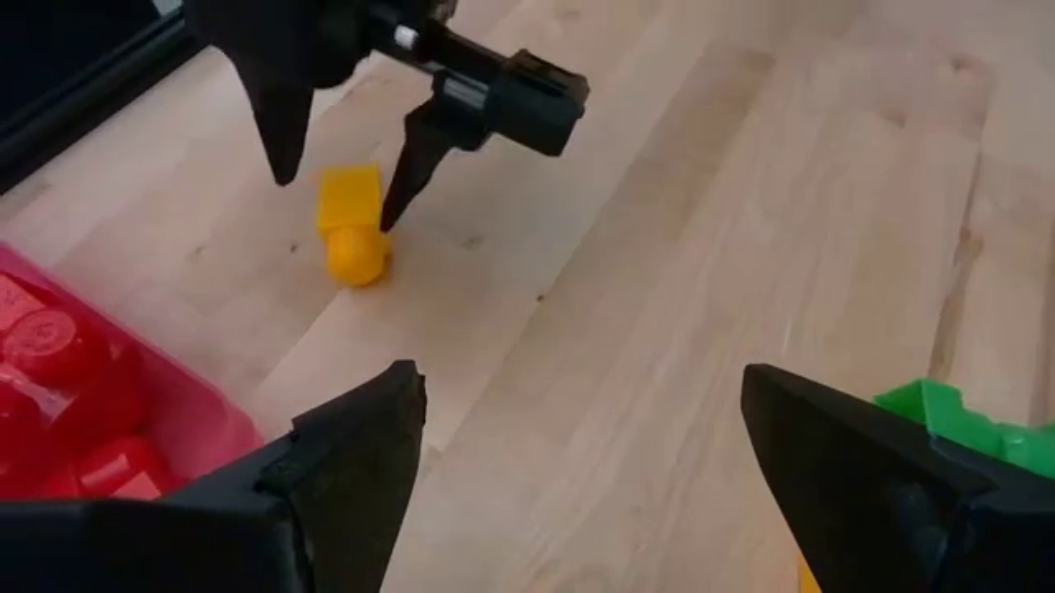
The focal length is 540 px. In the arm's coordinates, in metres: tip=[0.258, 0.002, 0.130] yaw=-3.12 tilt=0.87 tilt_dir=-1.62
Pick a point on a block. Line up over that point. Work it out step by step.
Block: pixel (351, 223)
Going straight down, the gripper lands at: (531, 507)
Error right in the image ≈ -0.093 m
Error up in the image ≈ 0.130 m
Image right, in the arm's axes = (cos(yaw), sin(yaw)) = (cos(-3.12), sin(-3.12)) = (-1.000, -0.022)
Image up, in the arm's axes = (-sin(yaw), cos(yaw)) = (0.022, -1.000)
Move = error right × image right + error up × image up = -0.093 × (-1.000, -0.022) + 0.130 × (0.022, -1.000) = (0.096, -0.128) m
Goal = tip + move = (0.258, 0.002) + (0.096, -0.128) = (0.354, -0.126) m
Distance to move = √(0.096² + (-0.128)²) = 0.160 m
Already lined up (within 0.02 m)? 0.160 ≥ 0.02, so no
